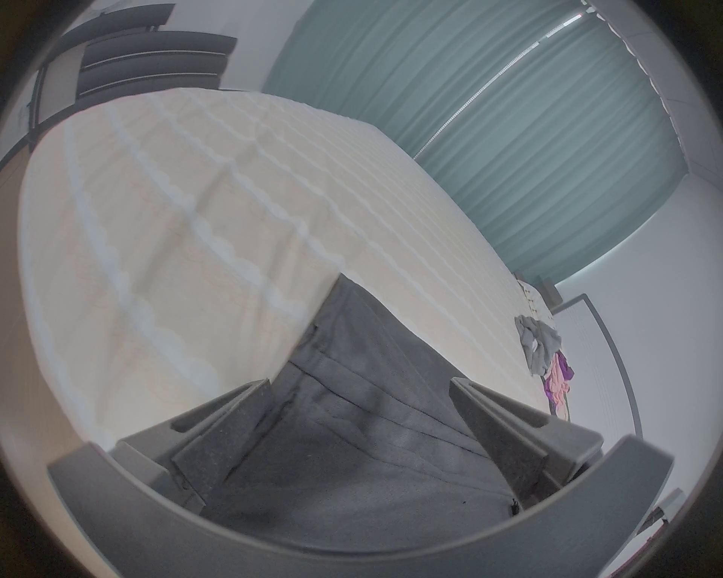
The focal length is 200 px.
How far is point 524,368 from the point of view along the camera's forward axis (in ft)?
1.447

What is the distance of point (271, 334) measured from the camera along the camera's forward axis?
131mm

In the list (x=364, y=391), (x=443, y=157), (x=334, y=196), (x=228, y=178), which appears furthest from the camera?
(x=443, y=157)

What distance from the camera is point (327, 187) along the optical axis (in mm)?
271

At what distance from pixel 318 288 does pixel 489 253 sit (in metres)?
1.078

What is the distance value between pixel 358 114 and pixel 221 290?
186.1cm

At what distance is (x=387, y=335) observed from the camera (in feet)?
0.618

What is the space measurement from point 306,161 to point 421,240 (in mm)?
261

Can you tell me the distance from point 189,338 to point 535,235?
2.053 m

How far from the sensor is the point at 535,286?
155.7 centimetres

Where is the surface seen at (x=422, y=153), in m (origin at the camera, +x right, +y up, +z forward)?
(0.476, 1.058, 1.295)

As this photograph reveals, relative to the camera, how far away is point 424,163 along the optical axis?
1.331 meters

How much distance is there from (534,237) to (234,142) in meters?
2.010

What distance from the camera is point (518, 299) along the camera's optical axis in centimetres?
87.6

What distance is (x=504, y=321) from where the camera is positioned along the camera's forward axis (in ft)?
1.633

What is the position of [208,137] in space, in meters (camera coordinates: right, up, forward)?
(-0.208, 0.207, 0.180)

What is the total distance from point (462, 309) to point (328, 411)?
0.310 metres

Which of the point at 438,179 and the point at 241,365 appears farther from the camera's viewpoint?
the point at 438,179

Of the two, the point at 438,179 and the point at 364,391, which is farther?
the point at 438,179

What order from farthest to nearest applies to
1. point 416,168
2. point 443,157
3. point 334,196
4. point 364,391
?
point 443,157 > point 416,168 > point 334,196 > point 364,391

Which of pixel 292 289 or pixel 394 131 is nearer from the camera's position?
pixel 292 289

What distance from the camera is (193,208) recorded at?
12.9cm

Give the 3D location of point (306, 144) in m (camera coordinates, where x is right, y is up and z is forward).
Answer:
(-0.107, 0.282, 0.319)
